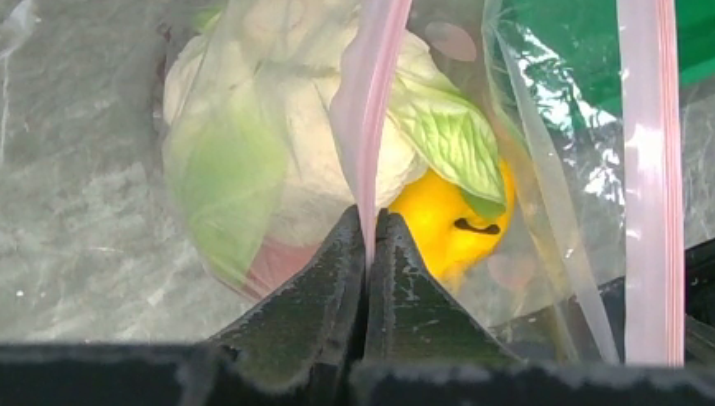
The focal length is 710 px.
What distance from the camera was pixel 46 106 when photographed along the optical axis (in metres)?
0.395

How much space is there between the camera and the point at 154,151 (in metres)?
0.415

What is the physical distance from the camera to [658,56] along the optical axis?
0.590ft

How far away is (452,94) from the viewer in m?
0.273

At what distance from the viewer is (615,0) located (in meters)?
0.181

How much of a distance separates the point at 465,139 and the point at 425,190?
38 millimetres

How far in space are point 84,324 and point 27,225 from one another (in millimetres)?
63

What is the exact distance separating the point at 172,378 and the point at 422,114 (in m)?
0.243

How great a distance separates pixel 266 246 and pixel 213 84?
0.199 ft

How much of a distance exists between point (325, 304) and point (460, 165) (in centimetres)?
18.9

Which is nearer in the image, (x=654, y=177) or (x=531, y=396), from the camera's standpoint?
(x=531, y=396)

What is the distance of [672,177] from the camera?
18.3cm

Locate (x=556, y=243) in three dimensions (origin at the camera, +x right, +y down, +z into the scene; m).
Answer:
(0.058, 0.012, 0.207)

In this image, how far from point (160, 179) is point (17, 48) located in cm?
10.3

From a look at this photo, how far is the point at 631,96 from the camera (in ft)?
0.612

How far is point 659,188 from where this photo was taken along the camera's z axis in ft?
0.601

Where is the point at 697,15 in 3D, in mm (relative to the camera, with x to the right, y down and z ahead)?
(276, -151, 546)

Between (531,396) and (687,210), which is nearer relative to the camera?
(531,396)

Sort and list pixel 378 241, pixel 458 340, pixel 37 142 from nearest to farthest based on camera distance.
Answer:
pixel 458 340 < pixel 378 241 < pixel 37 142

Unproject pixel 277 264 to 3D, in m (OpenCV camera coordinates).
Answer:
(-0.027, 0.021, 0.251)

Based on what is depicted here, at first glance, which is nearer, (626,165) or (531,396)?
(531,396)

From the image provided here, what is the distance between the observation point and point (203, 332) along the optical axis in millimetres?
435

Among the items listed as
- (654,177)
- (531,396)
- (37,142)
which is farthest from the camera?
(37,142)
